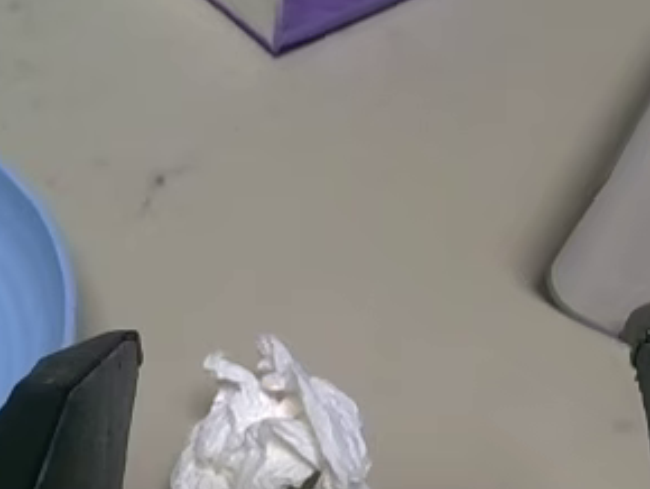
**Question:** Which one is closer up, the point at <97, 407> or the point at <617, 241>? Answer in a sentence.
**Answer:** Of the point at <97, 407> and the point at <617, 241>, nearest the camera position is the point at <97, 407>.

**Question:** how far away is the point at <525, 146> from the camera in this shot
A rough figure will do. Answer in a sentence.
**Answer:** The point at <525, 146> sits 310 mm from the camera.

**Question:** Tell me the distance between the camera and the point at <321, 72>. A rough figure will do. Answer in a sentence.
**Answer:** The camera depth at the point at <321, 72> is 331 mm.

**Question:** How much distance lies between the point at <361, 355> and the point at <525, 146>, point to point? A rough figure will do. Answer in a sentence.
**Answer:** The point at <361, 355> and the point at <525, 146> sit about 108 mm from each other.

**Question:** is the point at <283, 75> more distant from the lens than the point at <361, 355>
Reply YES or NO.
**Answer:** YES

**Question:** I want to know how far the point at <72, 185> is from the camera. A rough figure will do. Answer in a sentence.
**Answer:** Seen from the camera, the point at <72, 185> lies at a depth of 287 mm.

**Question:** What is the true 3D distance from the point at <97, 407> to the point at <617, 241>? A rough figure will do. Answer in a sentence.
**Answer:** The distance of the point at <97, 407> from the point at <617, 241> is about 213 mm.

